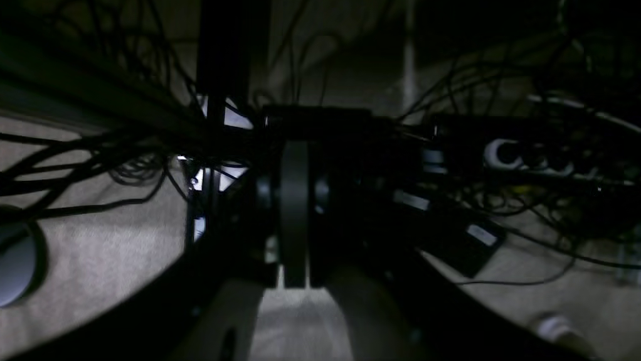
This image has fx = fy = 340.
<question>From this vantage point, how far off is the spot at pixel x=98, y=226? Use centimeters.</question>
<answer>Estimated at 31.2 cm.</answer>
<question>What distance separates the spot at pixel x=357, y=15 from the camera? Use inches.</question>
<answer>It's 12.3 in away.</answer>
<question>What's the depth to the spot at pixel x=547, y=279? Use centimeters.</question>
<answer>I'd say 31.9 cm.</answer>
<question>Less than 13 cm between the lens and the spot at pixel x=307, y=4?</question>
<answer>No</answer>
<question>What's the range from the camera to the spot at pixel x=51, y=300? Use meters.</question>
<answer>Roughly 0.312 m from the viewpoint.</answer>
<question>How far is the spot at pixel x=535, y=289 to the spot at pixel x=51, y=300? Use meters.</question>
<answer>They're about 0.445 m apart.</answer>
